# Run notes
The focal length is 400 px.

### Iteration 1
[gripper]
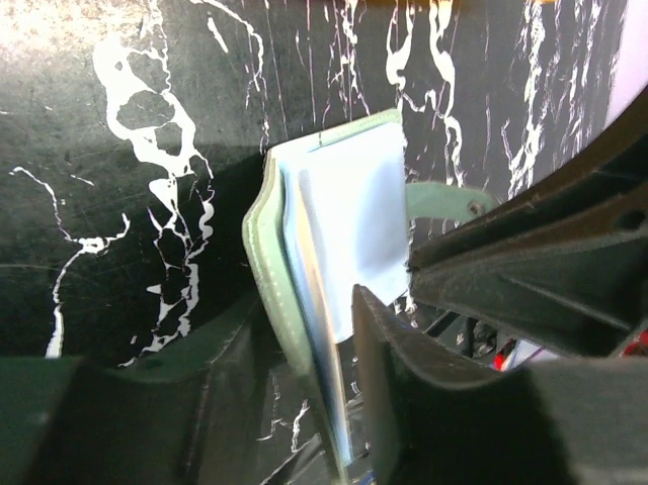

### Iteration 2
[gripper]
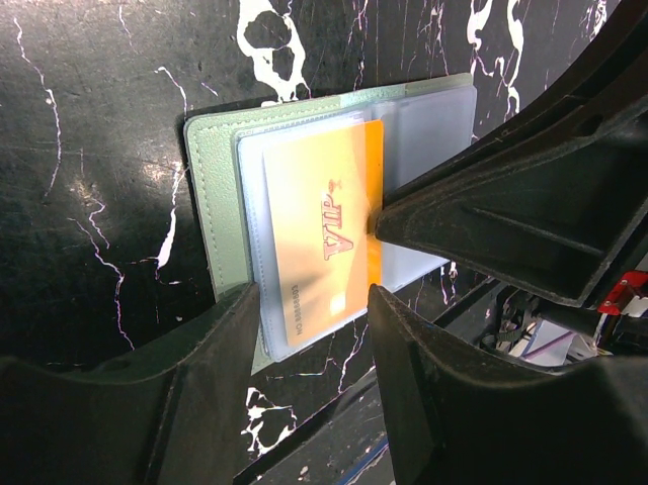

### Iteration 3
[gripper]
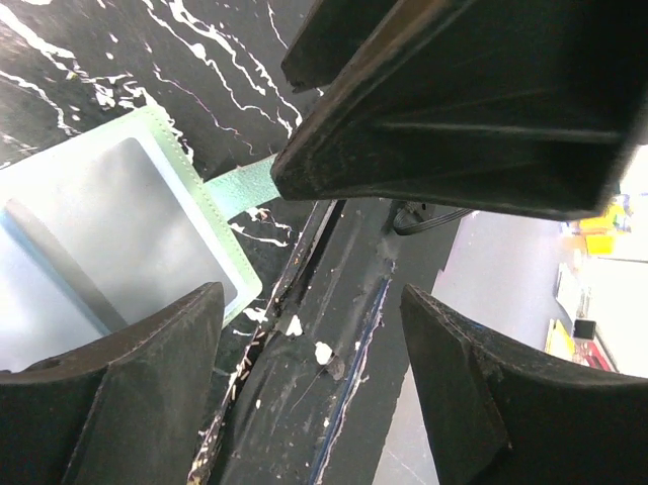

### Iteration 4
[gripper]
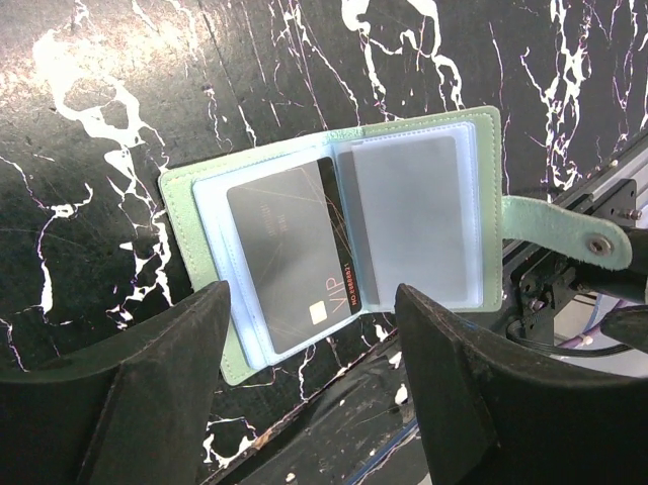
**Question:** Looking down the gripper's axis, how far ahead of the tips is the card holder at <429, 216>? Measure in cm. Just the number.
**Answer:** 5.0

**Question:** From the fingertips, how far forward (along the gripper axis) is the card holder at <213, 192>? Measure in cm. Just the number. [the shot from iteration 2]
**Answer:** 1.4

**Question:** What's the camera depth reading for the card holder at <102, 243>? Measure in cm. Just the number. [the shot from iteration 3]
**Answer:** 15.2

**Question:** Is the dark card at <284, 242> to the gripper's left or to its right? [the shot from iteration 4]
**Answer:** left

